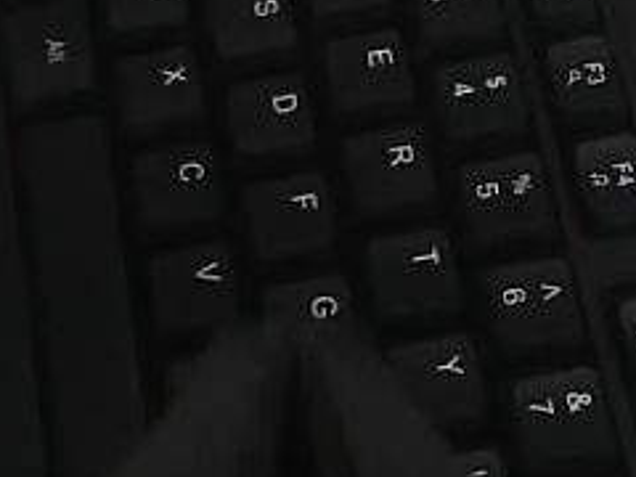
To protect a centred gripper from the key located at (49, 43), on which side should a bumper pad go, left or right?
left
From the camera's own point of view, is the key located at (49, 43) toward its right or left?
left
